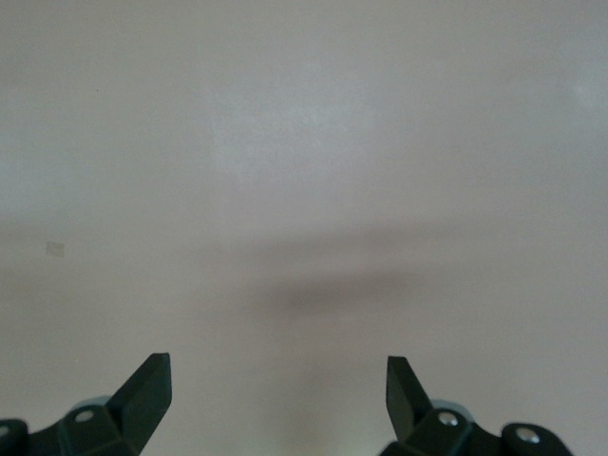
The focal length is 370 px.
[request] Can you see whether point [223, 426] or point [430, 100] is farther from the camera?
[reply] Point [223, 426]
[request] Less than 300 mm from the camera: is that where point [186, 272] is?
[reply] No
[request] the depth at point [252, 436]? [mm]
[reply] 633 mm
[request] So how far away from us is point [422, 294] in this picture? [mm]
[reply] 590 mm
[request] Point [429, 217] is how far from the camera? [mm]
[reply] 571 mm
